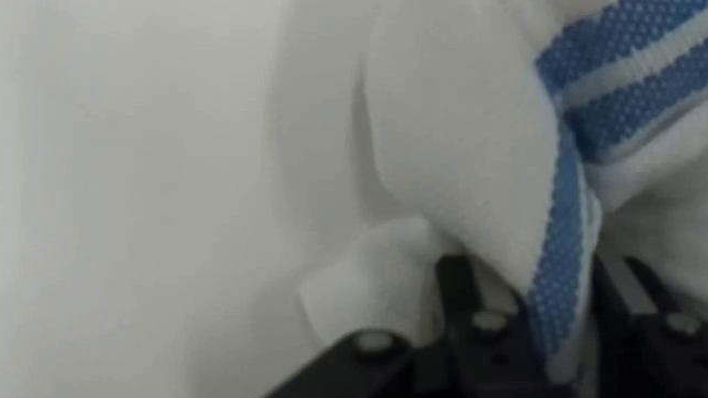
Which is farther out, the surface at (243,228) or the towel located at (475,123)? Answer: the surface at (243,228)
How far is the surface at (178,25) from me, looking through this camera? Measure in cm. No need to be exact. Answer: around 18 cm
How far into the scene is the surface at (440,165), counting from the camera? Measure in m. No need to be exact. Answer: around 0.16 m
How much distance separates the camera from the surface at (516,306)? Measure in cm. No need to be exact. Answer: around 14 cm
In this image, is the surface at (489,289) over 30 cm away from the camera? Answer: no
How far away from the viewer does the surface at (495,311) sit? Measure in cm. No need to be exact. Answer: around 13 cm
